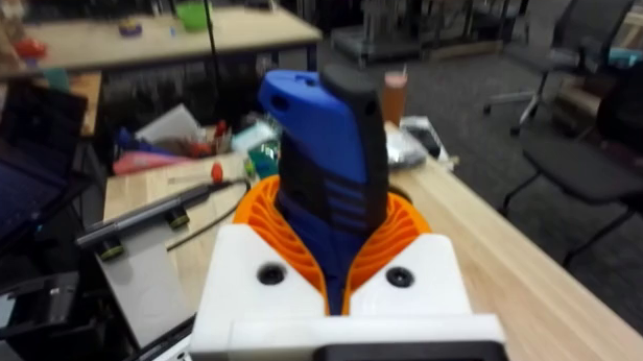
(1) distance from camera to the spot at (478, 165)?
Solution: The spot at (478, 165) sits 234.8 centimeters from the camera.
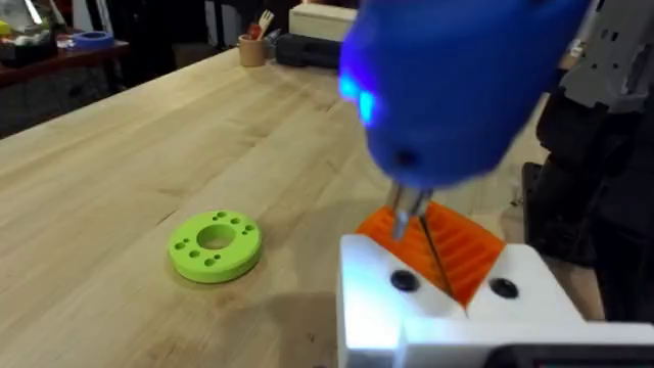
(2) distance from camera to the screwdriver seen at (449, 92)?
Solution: The screwdriver seen at (449, 92) sits 8.3 centimeters from the camera.
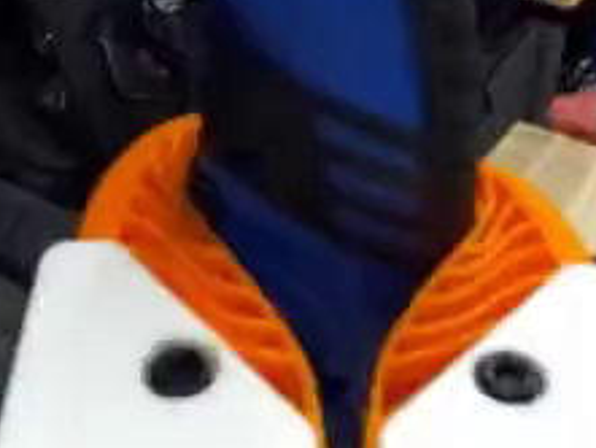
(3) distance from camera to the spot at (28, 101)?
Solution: The spot at (28, 101) sits 155.7 centimeters from the camera.
